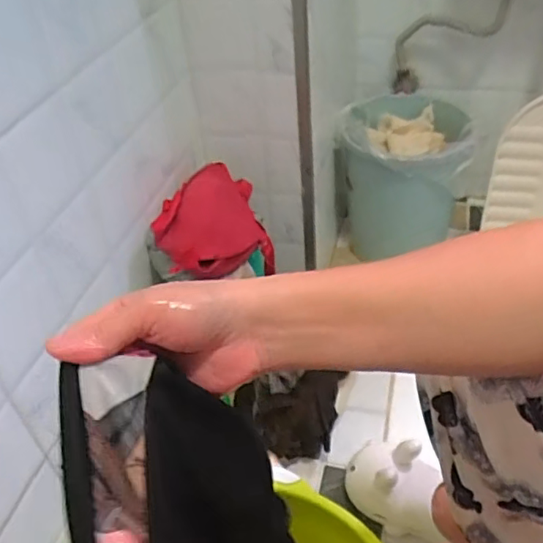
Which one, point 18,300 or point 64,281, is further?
point 64,281

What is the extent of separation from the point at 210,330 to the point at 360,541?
16.45 inches

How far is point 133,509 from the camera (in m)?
0.291

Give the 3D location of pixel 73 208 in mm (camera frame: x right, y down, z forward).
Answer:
(-202, -65, 578)

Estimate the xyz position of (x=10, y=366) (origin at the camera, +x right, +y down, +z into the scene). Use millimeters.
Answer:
(-239, 87, 520)

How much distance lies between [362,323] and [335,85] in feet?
3.204

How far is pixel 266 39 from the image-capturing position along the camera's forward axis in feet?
2.696

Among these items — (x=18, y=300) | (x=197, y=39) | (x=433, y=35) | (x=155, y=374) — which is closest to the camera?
(x=155, y=374)

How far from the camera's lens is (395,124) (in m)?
1.098

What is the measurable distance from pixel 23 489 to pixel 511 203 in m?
0.859

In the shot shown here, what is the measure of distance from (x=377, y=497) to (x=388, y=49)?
0.997 m

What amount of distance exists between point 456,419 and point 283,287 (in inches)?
7.58

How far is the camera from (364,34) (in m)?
1.180

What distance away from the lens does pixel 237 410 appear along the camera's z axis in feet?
1.131

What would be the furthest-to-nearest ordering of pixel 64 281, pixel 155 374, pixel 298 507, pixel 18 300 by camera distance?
1. pixel 298 507
2. pixel 64 281
3. pixel 18 300
4. pixel 155 374

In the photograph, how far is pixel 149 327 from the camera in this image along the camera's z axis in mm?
312

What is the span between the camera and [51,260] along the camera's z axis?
1.808 feet

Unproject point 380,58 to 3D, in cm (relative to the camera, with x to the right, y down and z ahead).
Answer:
(25.2, -49.1, 130.7)

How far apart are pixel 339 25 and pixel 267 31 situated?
1.066ft

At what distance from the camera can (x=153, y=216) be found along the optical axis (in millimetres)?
778

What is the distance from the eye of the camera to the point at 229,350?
1.089 feet

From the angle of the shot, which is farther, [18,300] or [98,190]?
[98,190]
